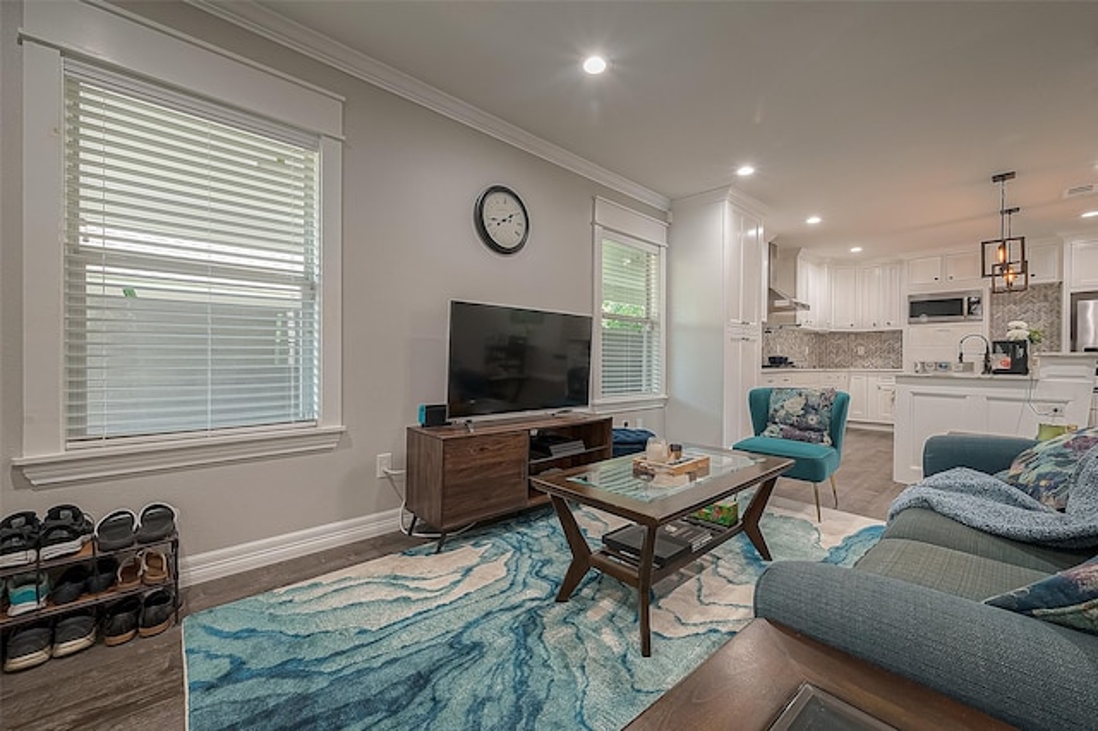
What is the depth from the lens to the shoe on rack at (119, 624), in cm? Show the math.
Opposite edges: (121, 600), (121, 644)
Physical size parallel to the image plane ≈ 16.0 cm
Size in the image = 644 - 600 = 44 px
Focal length ≈ 450 px
Depth = focal length × physical size / size in the image = 450 × 16.0 / 44 = 163.6 cm
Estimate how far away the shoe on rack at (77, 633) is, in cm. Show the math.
Opposite edges: (53, 635), (97, 635)
Physical size parallel to the image plane ≈ 15.1 cm
Size in the image = 97 - 53 = 44 px
Depth = focal length × physical size / size in the image = 450 × 15.1 / 44 = 154.4 cm
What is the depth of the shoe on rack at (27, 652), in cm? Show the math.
Opposite edges: (5, 649), (52, 649)
Physical size parallel to the image plane ≈ 15.6 cm
Size in the image = 52 - 5 = 47 px
Depth = focal length × physical size / size in the image = 450 × 15.6 / 47 = 149.4 cm
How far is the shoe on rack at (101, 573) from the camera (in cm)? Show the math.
Opposite edges: (102, 558), (102, 592)
Physical size parallel to the image plane ≈ 12.8 cm
Size in the image = 592 - 558 = 34 px
Depth = focal length × physical size / size in the image = 450 × 12.8 / 34 = 169.4 cm
